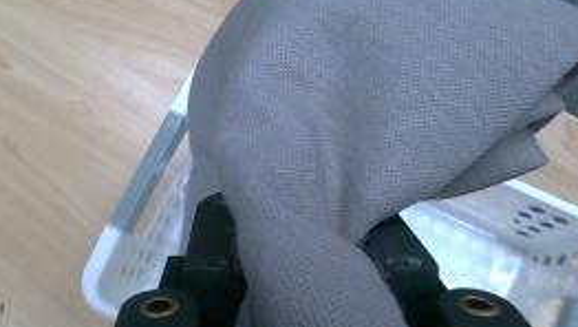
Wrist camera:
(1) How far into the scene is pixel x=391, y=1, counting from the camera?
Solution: Roughly 9.5 centimeters
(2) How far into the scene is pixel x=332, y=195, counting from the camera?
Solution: Roughly 8.6 centimeters
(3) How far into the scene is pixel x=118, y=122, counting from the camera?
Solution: Roughly 37.6 centimeters
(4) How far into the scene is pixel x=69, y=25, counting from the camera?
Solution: Roughly 40.0 centimeters
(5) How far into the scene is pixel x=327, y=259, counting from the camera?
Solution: Roughly 7.2 centimeters
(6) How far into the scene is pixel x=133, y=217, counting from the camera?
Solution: Roughly 28.6 centimeters
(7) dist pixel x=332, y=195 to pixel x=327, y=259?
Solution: Roughly 1.7 centimeters
